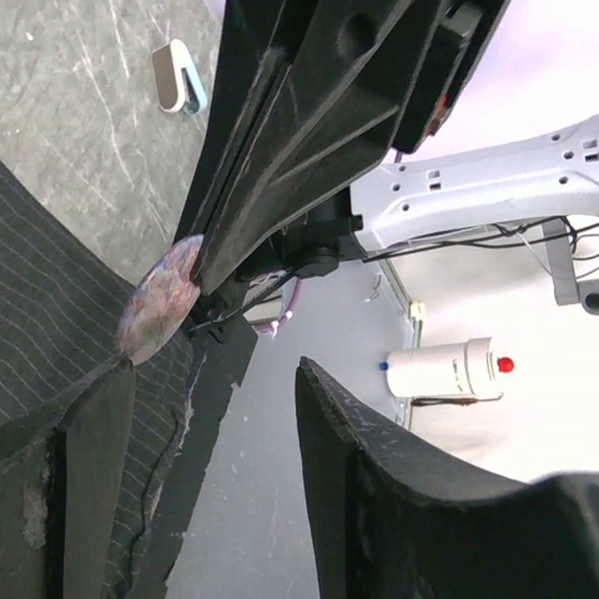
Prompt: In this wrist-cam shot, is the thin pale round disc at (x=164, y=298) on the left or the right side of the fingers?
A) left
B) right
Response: A) left

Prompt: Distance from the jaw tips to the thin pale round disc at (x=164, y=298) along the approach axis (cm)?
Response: 1.2 centimeters

